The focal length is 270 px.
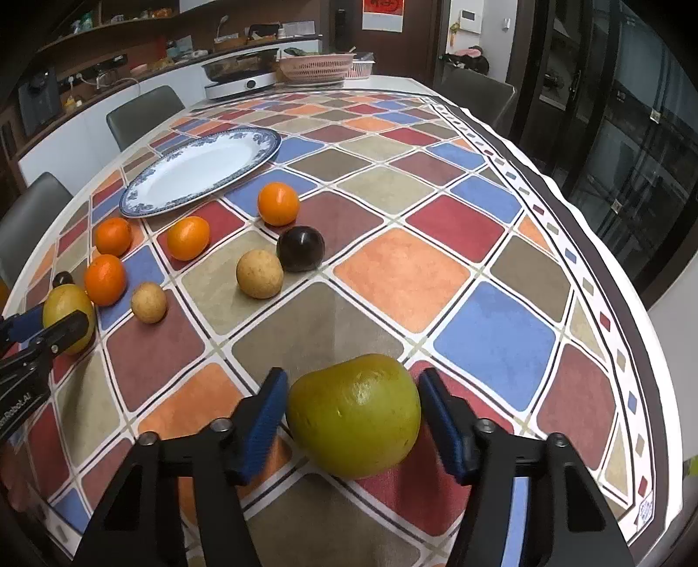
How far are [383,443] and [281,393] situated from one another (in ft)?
0.15

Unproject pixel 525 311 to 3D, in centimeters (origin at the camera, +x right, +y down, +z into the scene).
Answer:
(11.4, 0.7, 15.2)

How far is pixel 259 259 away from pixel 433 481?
141 millimetres

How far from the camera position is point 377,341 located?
0.14 metres

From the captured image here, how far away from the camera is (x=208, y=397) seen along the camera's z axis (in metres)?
0.12

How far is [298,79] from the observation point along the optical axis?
0.58 metres

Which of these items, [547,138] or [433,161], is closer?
[433,161]

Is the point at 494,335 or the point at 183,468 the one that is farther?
the point at 494,335

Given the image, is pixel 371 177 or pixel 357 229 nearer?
pixel 357 229

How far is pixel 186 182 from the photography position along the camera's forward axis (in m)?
0.24

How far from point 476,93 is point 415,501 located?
0.85 meters

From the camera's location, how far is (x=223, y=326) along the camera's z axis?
141 millimetres

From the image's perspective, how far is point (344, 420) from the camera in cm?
7.3

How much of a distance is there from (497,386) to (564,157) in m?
1.62

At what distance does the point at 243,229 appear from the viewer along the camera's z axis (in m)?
0.19

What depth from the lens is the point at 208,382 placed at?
0.397ft

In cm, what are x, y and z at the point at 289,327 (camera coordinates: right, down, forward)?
(-3.4, 1.5, 14.2)

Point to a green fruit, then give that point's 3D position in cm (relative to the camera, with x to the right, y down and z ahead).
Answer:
(356, 417), at (0.1, 3.4, 7.3)
